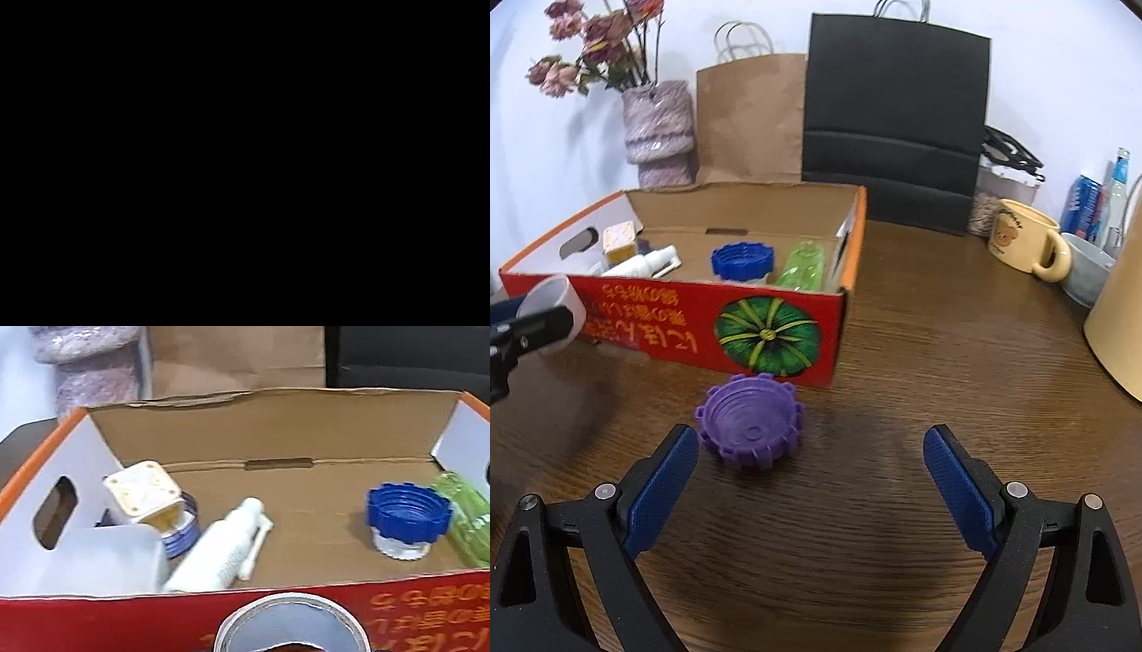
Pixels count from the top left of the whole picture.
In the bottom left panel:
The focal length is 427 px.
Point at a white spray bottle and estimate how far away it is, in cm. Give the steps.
Location: (224, 548)
Opposite edges: (200, 536), (249, 576)
Apparent size = √((249 − 200)² + (576 − 536)²) = 63 px
Physical size ≈ 3.6 cm
Depth = focal length × physical size ÷ apparent size = 427 × 3.6 ÷ 63 = 24.4 cm
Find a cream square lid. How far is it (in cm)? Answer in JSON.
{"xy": [141, 493], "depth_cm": 25.3}
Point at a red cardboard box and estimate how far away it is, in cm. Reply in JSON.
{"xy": [432, 624], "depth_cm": 16.5}
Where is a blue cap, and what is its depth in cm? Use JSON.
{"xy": [407, 514], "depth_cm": 24.5}
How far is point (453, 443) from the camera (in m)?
0.338
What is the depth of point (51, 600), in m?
0.136
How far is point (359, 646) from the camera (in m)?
0.120
